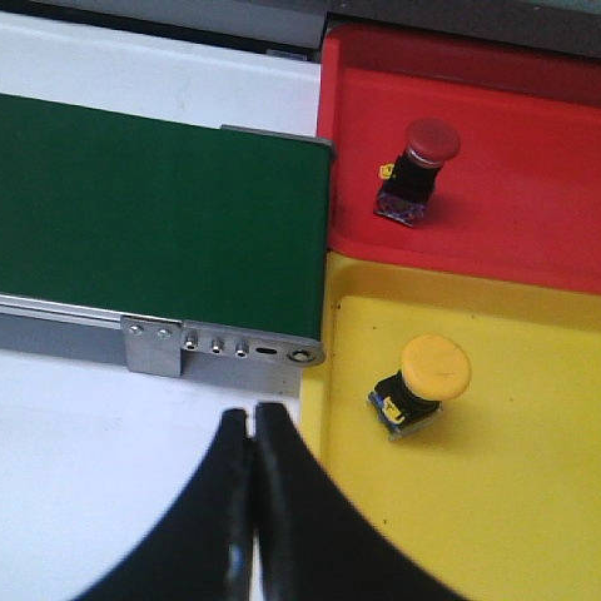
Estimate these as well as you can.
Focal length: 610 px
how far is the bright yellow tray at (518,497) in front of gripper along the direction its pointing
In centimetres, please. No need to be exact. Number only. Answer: 21
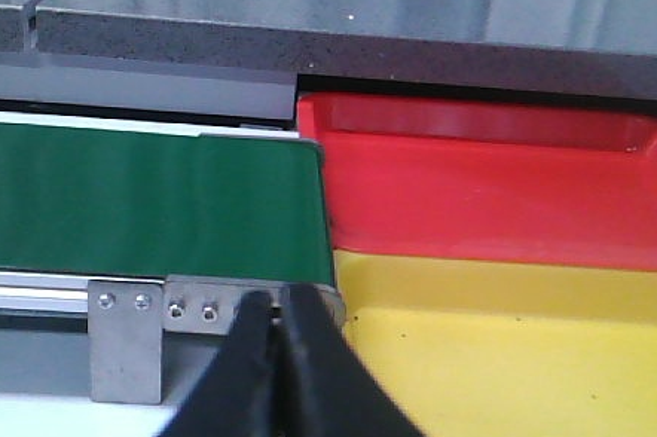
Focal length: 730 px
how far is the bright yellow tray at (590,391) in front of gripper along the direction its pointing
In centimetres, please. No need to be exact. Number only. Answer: 21
